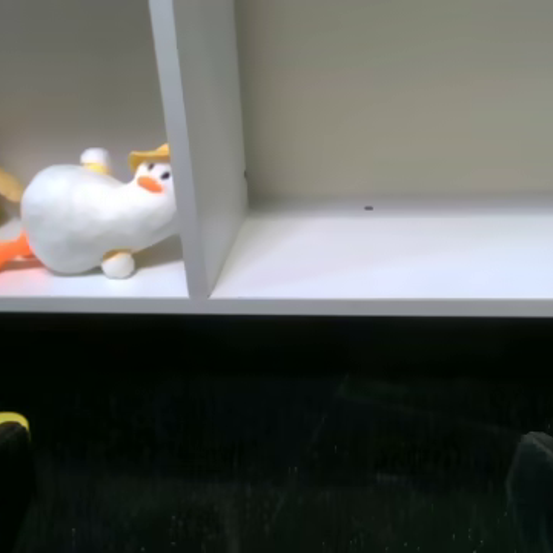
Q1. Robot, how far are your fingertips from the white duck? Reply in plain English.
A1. The straight-line distance between the gripper tips and the white duck is 271 mm.

